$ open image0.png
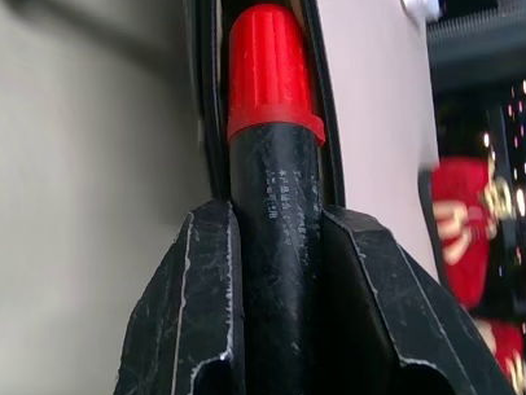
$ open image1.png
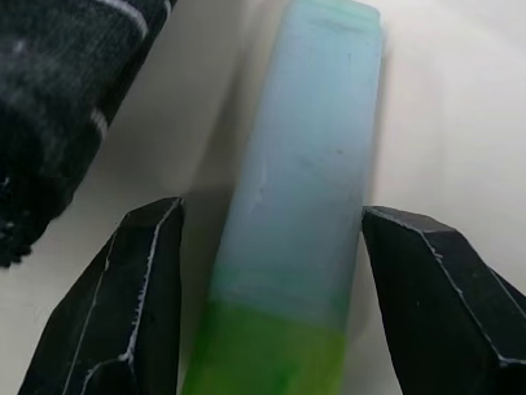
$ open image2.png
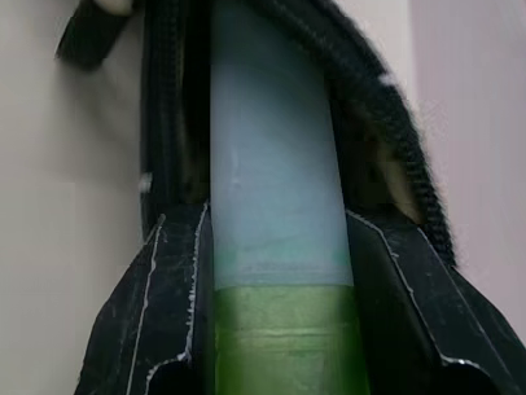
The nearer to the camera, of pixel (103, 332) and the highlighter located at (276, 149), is pixel (103, 332).
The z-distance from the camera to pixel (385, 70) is 93 millimeters.
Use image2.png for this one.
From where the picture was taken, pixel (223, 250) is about 86 millimeters away.
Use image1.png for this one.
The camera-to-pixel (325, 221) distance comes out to 97 millimeters.
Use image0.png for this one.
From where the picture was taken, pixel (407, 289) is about 69 millimeters away.
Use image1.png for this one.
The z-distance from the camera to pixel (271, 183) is 96 millimeters.
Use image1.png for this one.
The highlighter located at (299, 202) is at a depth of 96 millimeters.
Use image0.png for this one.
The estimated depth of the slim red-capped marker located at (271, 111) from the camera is 99 millimeters.
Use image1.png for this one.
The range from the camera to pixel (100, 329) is 64 millimeters.
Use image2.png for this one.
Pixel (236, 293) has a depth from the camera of 83 millimeters.
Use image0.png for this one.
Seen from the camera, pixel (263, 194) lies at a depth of 90 millimeters.
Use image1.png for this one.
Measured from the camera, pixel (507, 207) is 129 millimeters away.
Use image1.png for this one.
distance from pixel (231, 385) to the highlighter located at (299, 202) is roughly 34 millimeters
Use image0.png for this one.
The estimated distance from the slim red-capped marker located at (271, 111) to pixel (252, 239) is 27 millimeters.
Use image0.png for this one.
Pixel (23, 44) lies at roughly 133 millimeters from the camera.
